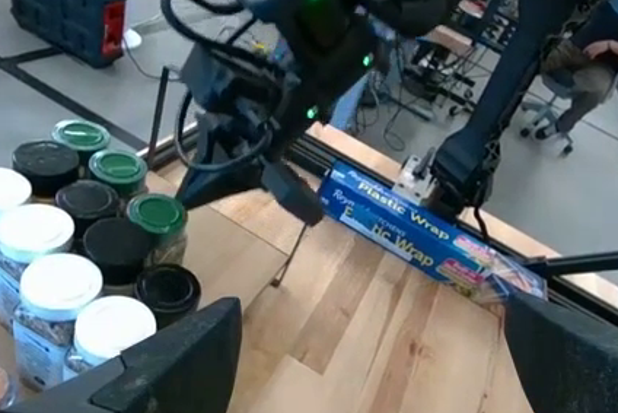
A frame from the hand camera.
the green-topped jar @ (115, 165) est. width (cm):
4.8
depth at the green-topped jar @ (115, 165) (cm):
38.2
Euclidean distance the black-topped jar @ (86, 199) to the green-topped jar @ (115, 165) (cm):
4.6
